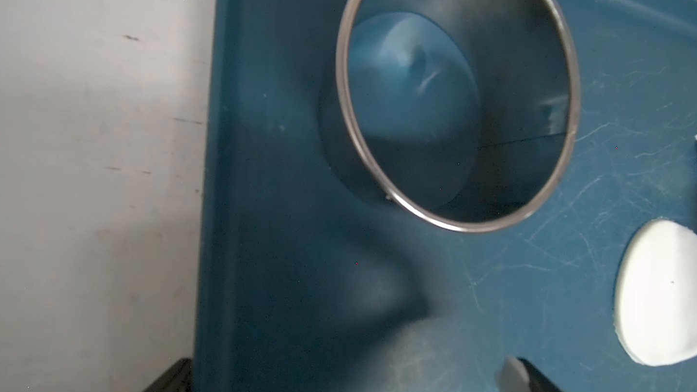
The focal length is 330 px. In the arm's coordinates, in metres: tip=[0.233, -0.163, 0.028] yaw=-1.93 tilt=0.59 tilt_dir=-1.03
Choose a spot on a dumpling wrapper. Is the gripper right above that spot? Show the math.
Dumpling wrapper: pixel (671, 293)
Going straight down, the gripper lands at: (339, 348)
Gap right in the picture ~ 0.178 m
Gap up in the picture ~ -0.004 m
Picture right, in the arm's axes = (cos(yaw), sin(yaw)) = (cos(-1.93), sin(-1.93)) = (-0.352, -0.936)
Picture up, in the arm's axes = (-sin(yaw), cos(yaw)) = (0.936, -0.352)
Move = gap right * picture right + gap up * picture up = 0.178 * (-0.352, -0.936) + (-0.004) * (0.936, -0.352) = (-0.066, -0.165) m
Target = tip + move = (0.233, -0.163) + (-0.066, -0.165) = (0.167, -0.328) m
Distance to move = sqrt((-0.066)**2 + (-0.165)**2) = 0.178 m
Lined up (within 0.02 m)? 0.178 >= 0.02, so no
